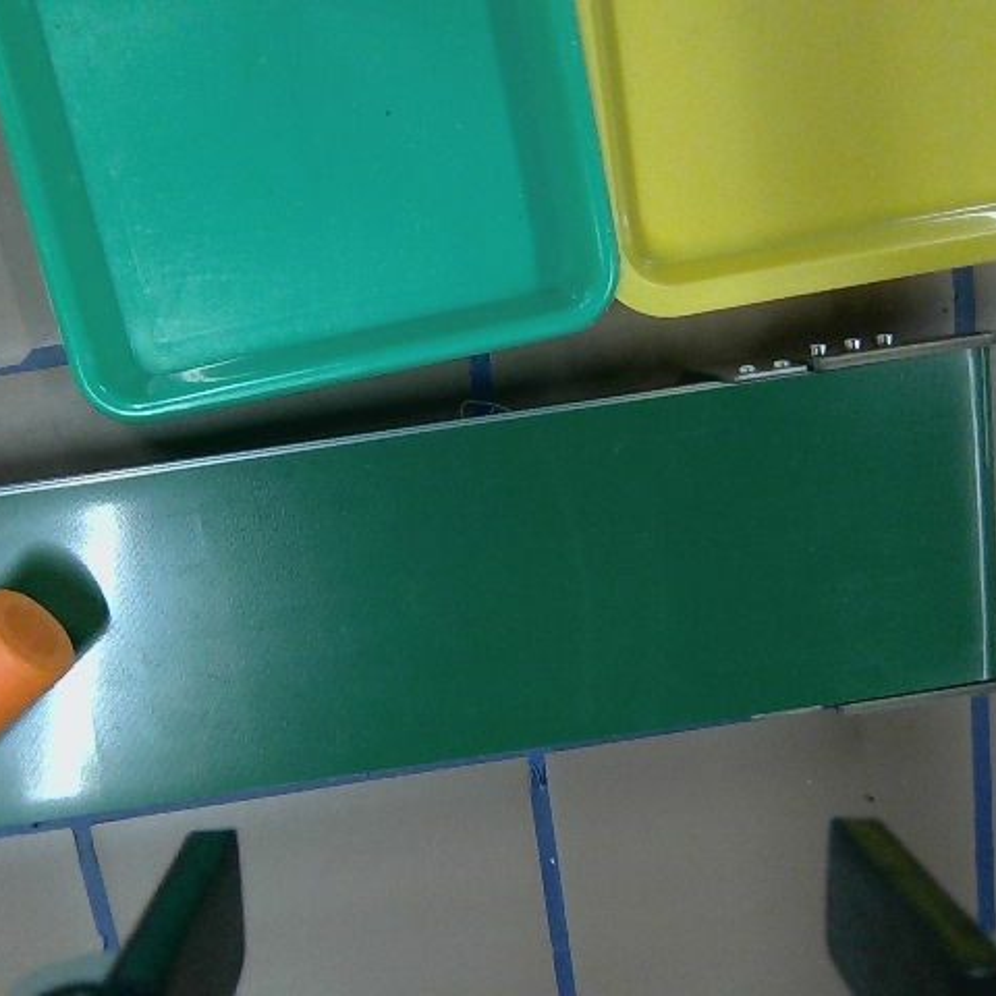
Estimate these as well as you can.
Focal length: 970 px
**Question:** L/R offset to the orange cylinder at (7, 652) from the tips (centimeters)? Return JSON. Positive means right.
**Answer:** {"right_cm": -19.5}

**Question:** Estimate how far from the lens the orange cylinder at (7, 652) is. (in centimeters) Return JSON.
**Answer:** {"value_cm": 39.1}

